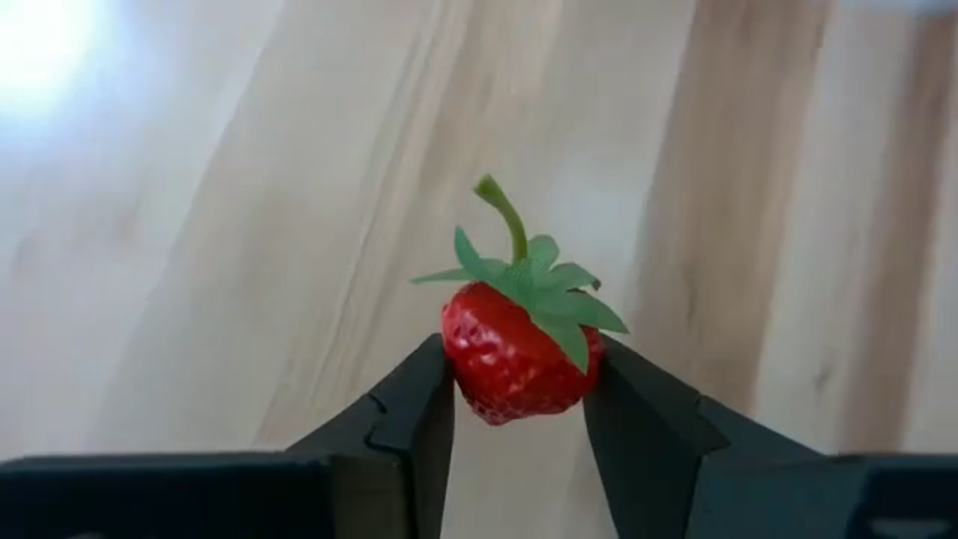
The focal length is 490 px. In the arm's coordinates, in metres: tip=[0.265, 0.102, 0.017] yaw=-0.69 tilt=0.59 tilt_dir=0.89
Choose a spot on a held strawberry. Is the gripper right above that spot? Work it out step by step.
Held strawberry: at (521, 337)
Where the gripper would land: (527, 359)
Gap right in the picture ≈ -0.003 m
Gap up in the picture ≈ 0.002 m
Picture right, in the arm's axes = (cos(yaw), sin(yaw)) = (cos(-0.69), sin(-0.69)) = (0.771, -0.637)
Picture up, in the arm's axes = (-sin(yaw), cos(yaw)) = (0.637, 0.771)
Move = gap right × picture right + gap up × picture up = -0.003 × (0.771, -0.637) + 0.002 × (0.637, 0.771) = (-0.001, 0.003) m
New position = tip + move = (0.265, 0.102) + (-0.001, 0.003) = (0.264, 0.105) m
Length of the move = √((-0.001)² + 0.003²) = 0.003 m
Lined up (within 0.02 m)? 0.003 < 0.02, so yes
